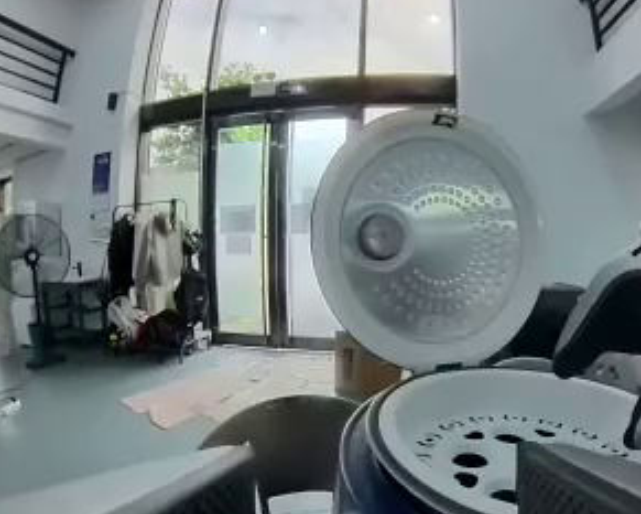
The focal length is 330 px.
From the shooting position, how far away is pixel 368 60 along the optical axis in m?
3.501

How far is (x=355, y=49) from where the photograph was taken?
3.542 metres

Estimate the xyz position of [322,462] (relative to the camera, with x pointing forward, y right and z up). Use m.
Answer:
(0.829, -0.013, -0.560)

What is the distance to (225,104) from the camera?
389.2cm

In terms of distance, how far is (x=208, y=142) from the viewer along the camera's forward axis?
398.0 cm

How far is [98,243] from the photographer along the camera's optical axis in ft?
13.483

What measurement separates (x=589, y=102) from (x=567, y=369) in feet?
12.109

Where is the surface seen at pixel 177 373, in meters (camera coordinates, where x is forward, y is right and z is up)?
(3.070, -1.395, -1.080)

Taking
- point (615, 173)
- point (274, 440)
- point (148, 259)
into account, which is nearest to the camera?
point (274, 440)

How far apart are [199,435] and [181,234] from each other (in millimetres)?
2334

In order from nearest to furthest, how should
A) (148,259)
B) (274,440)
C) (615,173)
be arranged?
(274,440) < (615,173) < (148,259)

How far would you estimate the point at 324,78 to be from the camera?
3564 mm

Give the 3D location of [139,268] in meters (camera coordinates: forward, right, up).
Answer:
(3.494, -1.926, -0.095)

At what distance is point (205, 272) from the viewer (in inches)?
158.74

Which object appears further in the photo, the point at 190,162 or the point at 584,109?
the point at 190,162

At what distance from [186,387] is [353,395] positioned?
1430mm

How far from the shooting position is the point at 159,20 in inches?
168.63

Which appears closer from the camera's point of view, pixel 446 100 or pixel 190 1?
pixel 446 100

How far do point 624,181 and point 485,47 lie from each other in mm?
1972

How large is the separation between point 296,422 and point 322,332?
2.885 meters

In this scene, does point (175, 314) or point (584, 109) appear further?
point (175, 314)

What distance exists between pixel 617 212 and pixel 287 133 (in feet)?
11.816

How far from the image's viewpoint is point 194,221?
4084mm
